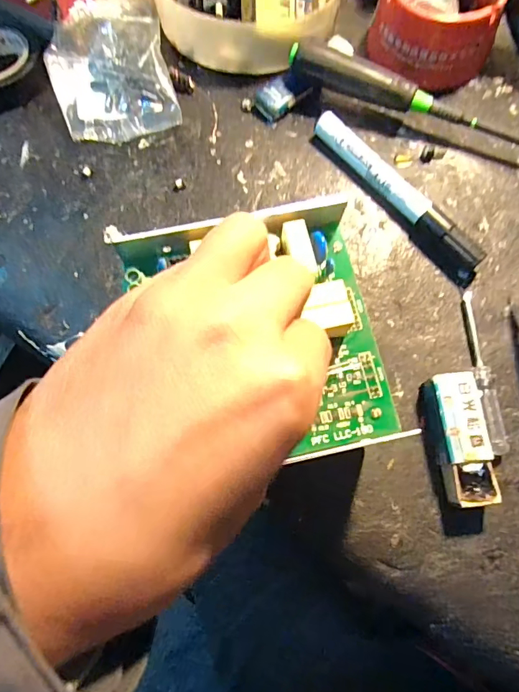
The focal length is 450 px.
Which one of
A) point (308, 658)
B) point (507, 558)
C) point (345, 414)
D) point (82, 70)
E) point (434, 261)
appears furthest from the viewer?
point (308, 658)

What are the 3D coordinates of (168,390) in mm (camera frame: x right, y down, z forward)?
(-21, 10, 105)

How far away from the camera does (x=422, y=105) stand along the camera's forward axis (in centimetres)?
29.4

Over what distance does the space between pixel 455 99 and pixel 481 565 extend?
0.31m

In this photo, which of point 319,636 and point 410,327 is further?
point 319,636

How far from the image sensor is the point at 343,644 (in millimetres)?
346

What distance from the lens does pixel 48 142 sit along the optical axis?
1.028ft

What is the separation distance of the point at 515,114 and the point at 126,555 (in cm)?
36.8

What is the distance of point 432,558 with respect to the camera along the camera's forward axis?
234mm

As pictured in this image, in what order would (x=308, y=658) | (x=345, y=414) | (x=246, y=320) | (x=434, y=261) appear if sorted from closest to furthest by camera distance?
1. (x=246, y=320)
2. (x=345, y=414)
3. (x=434, y=261)
4. (x=308, y=658)

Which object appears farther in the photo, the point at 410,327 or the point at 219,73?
the point at 219,73

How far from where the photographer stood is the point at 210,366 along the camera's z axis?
0.351 ft

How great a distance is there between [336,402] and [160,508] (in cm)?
11.5

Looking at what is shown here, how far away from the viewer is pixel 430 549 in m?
0.23

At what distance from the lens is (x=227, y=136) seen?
1.016 feet

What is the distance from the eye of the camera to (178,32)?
315 mm

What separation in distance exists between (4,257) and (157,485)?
254mm

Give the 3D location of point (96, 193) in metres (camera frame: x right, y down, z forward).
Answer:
(-0.110, -0.103, 0.300)

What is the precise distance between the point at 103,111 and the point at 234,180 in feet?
0.36

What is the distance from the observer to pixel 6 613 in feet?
0.26

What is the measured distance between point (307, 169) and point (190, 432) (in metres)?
0.25

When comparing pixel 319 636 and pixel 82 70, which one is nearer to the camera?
pixel 82 70

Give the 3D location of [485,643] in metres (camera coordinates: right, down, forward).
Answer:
(0.114, 0.151, 0.227)
